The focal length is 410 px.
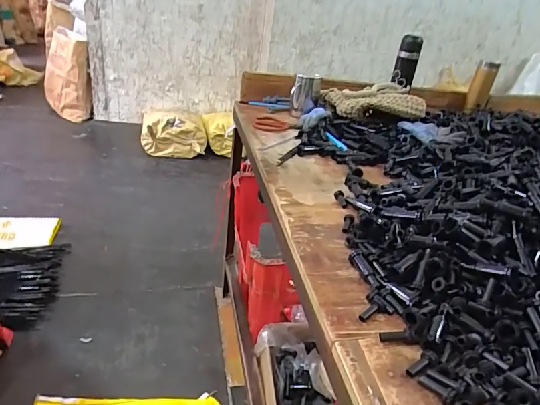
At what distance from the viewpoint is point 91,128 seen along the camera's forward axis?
103.89 inches

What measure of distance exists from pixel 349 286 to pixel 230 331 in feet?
3.050

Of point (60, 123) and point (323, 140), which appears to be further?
point (60, 123)

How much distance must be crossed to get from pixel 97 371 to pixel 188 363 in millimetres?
268

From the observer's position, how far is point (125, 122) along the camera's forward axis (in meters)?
2.655

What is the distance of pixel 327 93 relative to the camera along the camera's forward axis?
1123mm

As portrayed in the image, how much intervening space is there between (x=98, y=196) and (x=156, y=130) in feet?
1.780

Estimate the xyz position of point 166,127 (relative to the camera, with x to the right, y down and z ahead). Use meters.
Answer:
(-0.589, -0.426, 2.305)

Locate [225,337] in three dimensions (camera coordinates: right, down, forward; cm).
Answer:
(-15.0, 45.5, 136.9)

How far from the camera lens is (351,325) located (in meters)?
0.486

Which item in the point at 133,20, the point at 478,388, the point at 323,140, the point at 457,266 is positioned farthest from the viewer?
the point at 133,20

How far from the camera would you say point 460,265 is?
0.544 m

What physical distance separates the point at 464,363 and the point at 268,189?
44.0 centimetres

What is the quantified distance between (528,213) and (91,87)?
101.14 inches

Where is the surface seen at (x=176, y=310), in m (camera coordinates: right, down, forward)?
(-0.325, 0.376, 1.417)

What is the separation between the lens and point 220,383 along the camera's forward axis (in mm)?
1253

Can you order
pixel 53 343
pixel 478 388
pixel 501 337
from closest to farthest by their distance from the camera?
pixel 478 388, pixel 501 337, pixel 53 343

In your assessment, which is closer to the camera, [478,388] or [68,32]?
[478,388]

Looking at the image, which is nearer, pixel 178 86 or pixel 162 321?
pixel 162 321

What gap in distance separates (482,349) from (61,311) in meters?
1.307

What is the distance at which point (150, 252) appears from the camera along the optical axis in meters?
1.675

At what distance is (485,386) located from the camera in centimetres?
41.8

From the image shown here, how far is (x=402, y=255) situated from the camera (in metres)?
0.576
